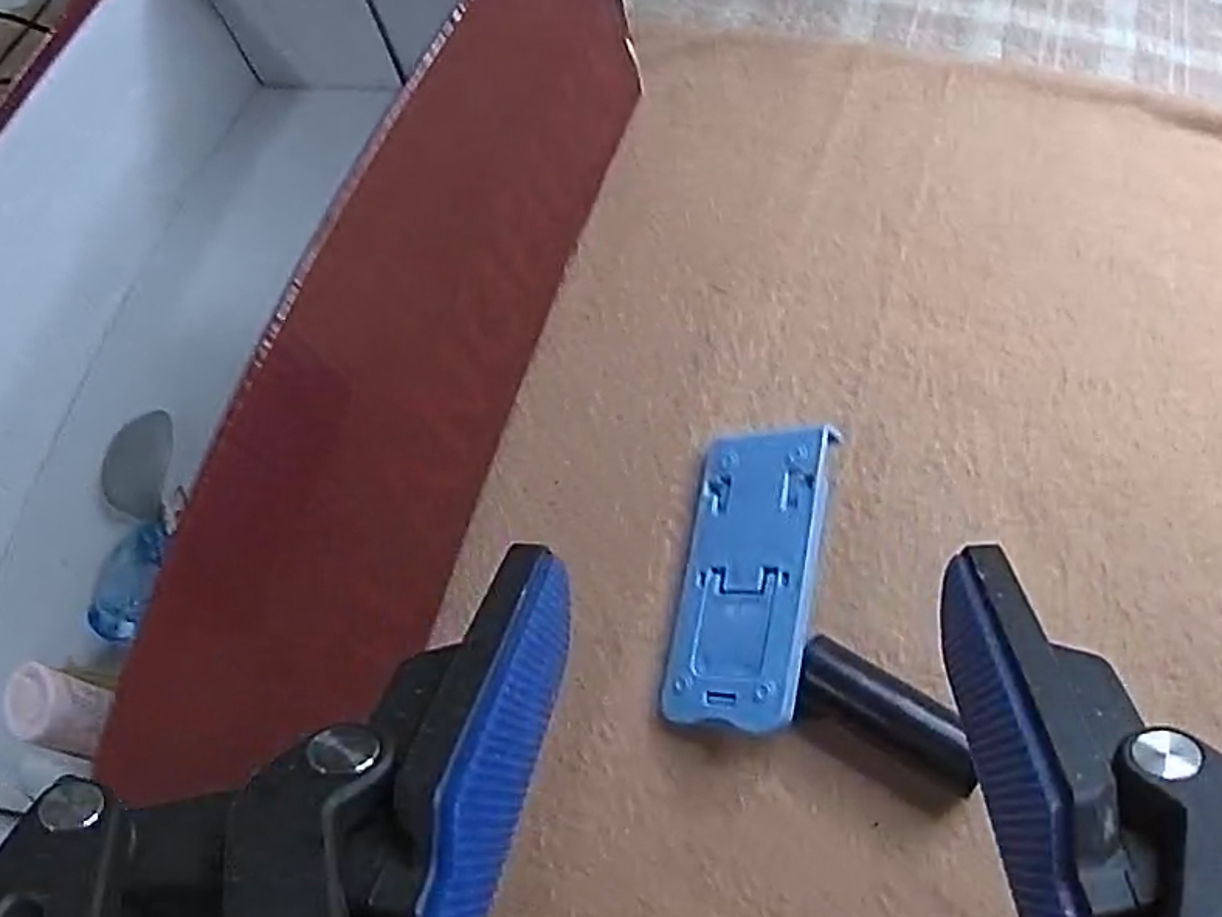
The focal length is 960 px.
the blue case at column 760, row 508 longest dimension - 7.4 centimeters
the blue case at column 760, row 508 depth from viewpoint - 23.2 centimeters
